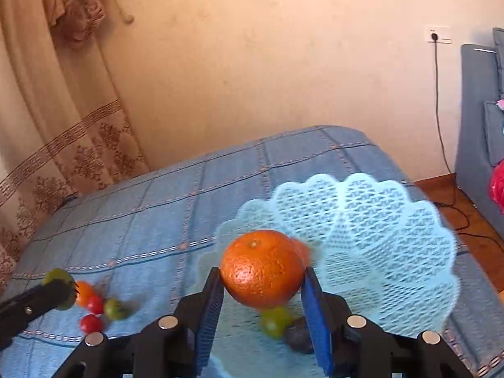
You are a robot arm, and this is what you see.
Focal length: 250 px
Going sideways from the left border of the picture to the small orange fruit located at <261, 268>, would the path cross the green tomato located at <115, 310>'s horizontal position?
Yes.
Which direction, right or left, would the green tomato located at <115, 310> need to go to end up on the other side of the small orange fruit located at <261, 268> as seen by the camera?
Right.
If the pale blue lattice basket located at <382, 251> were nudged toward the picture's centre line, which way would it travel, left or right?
Left.
